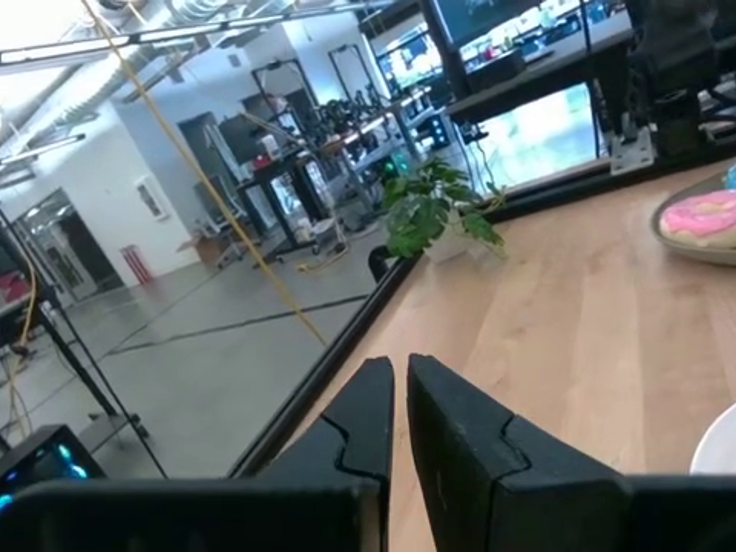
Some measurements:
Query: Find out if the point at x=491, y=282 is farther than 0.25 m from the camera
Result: yep
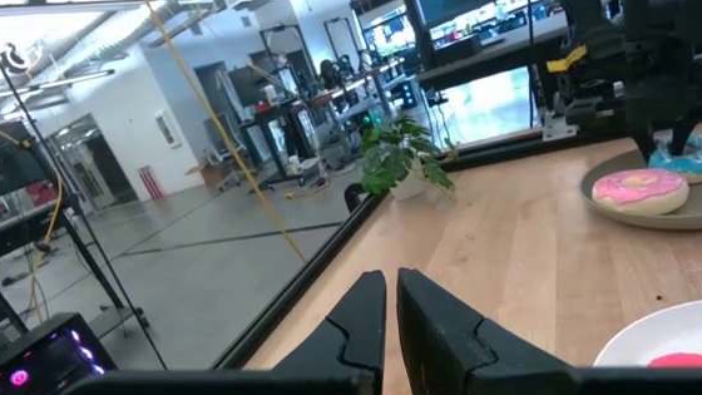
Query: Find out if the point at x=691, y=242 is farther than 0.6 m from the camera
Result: nope
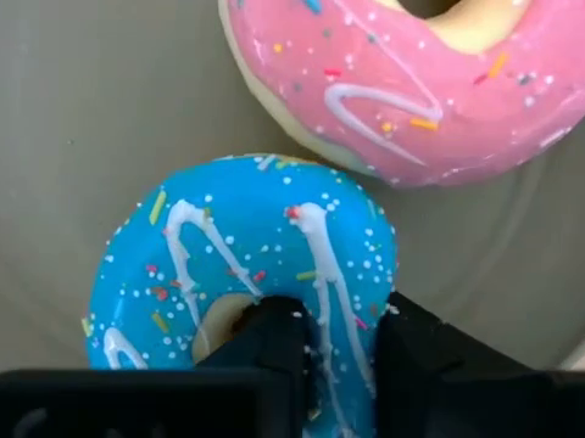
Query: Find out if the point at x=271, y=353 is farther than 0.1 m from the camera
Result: nope
